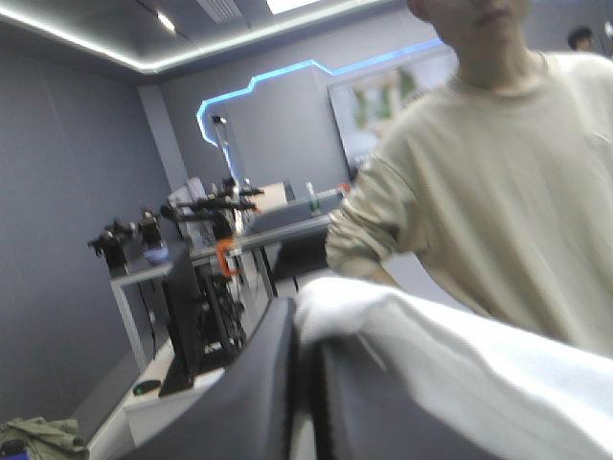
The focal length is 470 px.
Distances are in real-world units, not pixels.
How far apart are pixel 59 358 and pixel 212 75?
13.375ft

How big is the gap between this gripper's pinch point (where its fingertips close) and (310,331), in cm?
1.8

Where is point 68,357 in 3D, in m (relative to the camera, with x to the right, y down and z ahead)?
(-1.647, 1.066, 3.364)

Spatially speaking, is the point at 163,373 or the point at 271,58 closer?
the point at 163,373

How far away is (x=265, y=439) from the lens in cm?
6.2

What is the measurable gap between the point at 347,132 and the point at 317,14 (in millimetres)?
1475

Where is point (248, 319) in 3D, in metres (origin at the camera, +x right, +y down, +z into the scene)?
(-0.351, 0.732, 3.064)

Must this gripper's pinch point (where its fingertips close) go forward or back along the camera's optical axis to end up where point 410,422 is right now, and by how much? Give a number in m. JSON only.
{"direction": "back", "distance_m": 0.053}

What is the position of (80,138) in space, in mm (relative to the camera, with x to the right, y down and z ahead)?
(-2003, -615, 4310)

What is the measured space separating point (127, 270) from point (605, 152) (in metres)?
2.706

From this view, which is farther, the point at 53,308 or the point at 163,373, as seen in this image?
the point at 53,308

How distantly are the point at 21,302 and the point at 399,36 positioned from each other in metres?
4.934

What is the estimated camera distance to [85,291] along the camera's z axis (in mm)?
3762

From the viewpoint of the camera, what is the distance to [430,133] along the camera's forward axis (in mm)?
863

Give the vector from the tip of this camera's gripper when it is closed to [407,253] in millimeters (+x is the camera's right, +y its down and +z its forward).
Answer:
(218, 67, 874)

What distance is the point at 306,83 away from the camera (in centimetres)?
606.0

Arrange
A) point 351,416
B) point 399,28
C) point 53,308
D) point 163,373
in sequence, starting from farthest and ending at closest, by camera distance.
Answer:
point 399,28 → point 53,308 → point 163,373 → point 351,416

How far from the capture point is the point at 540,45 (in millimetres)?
4988

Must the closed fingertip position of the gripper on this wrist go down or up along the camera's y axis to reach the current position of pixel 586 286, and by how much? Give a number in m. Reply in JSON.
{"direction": "down", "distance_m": 0.097}

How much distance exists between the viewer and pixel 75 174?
13.305 feet

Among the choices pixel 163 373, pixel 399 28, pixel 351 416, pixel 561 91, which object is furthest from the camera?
pixel 399 28

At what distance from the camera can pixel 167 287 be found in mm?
1954

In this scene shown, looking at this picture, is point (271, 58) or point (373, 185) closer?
point (373, 185)

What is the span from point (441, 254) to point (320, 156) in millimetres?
5229

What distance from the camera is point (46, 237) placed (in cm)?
346.3

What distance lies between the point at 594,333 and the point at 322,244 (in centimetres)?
228.1

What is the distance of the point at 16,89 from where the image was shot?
3606 millimetres
